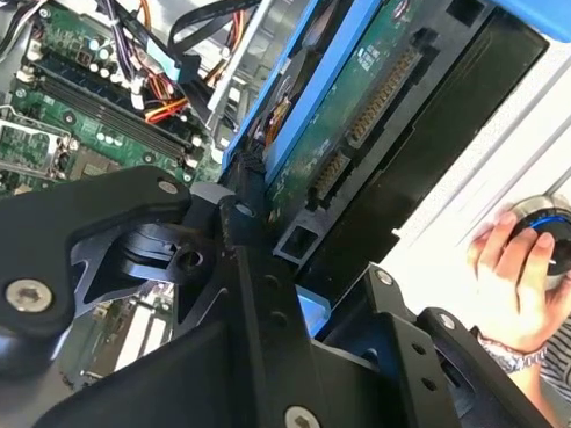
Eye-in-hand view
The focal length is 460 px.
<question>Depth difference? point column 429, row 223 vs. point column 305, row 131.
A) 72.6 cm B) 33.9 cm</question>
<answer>B</answer>
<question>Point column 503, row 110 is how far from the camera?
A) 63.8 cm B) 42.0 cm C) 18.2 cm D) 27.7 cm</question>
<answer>B</answer>
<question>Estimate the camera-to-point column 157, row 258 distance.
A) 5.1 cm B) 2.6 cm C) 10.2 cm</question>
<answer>C</answer>
